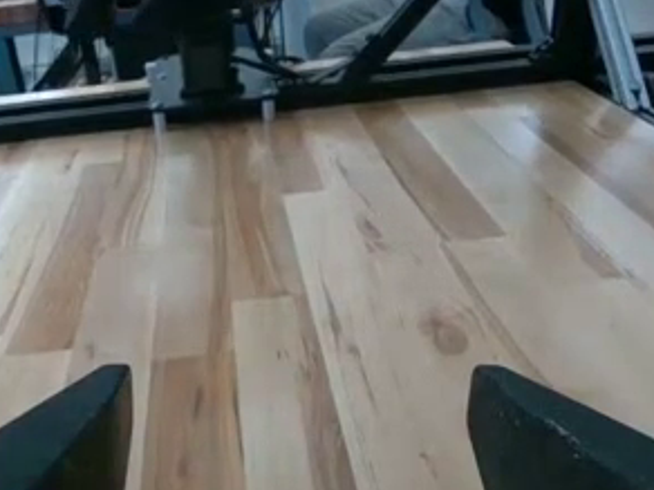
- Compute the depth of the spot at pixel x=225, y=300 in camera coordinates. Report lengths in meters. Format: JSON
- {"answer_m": 0.422}
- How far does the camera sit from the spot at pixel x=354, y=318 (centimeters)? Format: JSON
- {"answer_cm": 40.0}
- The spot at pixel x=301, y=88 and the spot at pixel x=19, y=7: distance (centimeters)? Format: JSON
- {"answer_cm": 116.6}
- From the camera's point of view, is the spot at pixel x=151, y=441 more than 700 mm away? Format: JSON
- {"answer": false}
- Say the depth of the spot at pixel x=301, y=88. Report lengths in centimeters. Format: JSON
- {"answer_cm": 73.1}
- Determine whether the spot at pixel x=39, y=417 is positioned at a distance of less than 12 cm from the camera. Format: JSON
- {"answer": true}
